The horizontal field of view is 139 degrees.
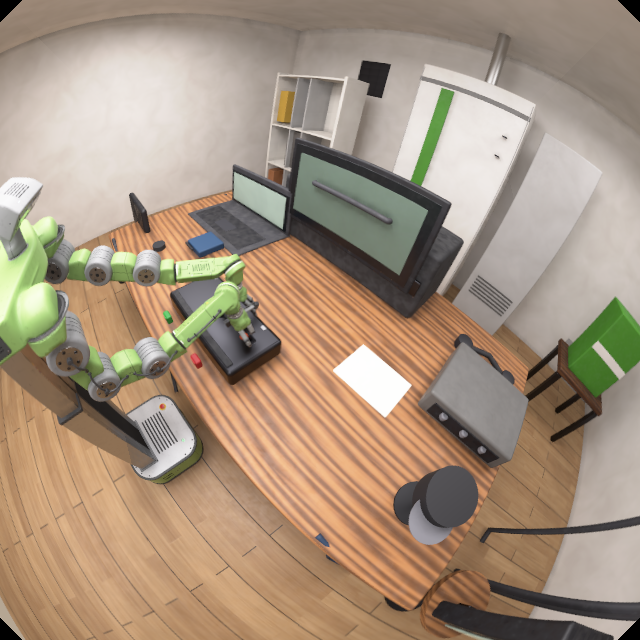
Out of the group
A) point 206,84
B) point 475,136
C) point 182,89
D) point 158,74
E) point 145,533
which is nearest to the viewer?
point 145,533

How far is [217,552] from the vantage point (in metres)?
1.025

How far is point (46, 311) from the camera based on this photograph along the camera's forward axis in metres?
0.291

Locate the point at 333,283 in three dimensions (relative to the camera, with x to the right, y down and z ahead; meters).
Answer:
(0.077, -0.209, 1.499)

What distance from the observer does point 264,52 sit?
2440mm

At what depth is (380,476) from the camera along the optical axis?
0.836 m

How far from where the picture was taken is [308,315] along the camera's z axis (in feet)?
4.270

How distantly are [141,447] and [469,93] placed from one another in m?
3.469

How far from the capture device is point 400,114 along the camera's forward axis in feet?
8.157

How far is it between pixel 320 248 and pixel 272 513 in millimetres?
1673

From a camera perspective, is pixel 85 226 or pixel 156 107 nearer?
pixel 156 107

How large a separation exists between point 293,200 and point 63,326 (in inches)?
56.95

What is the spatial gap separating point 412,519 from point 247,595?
1255 millimetres

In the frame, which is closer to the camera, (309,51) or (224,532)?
(224,532)

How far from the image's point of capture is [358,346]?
4.026 feet

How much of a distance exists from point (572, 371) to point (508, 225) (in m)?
1.458

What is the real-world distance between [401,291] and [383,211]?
428mm

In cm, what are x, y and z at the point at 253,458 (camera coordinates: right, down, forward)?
(-23.2, 48.3, 81.2)

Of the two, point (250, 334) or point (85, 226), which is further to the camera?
point (85, 226)

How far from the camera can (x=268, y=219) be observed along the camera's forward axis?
5.817 feet

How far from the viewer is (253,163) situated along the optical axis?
12.963 feet

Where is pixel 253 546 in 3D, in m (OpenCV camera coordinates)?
(-0.388, 1.322, 1.102)

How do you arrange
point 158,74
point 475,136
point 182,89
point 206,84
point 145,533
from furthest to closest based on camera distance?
1. point 206,84
2. point 182,89
3. point 158,74
4. point 475,136
5. point 145,533
